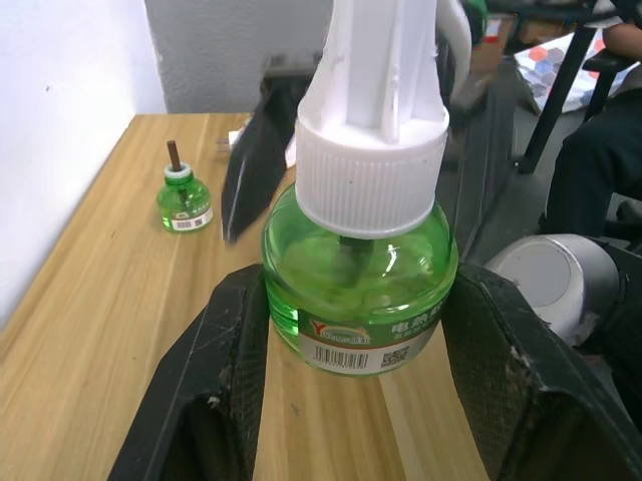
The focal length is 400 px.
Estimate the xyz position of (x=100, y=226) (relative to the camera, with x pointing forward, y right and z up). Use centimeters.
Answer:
(33.5, -18.1, 0.7)

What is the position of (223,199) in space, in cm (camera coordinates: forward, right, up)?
(13.5, -3.2, 1.2)

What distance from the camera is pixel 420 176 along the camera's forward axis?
0.205 feet

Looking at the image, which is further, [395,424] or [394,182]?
[395,424]

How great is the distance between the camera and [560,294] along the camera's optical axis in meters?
0.280

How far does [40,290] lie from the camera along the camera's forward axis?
0.277 meters

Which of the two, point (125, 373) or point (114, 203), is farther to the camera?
point (114, 203)

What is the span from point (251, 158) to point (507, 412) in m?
0.106

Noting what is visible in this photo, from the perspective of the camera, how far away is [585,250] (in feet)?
0.929

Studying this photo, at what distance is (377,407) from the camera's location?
0.212m

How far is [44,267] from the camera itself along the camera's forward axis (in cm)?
29.4

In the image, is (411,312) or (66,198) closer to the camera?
(411,312)

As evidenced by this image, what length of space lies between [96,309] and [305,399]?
0.501 ft

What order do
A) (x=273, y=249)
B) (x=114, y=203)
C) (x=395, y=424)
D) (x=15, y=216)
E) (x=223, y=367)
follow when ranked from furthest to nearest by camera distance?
(x=114, y=203) > (x=15, y=216) > (x=395, y=424) > (x=273, y=249) > (x=223, y=367)

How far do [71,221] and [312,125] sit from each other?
0.346 meters

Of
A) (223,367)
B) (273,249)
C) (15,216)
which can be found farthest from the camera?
(15,216)

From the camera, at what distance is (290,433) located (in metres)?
0.201

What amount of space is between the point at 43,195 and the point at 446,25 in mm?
312

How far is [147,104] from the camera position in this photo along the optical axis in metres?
0.579

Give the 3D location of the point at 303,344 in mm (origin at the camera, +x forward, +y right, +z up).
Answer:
(85, -3, -23)

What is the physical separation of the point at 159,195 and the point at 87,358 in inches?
5.40

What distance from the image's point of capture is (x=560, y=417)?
0.185 ft
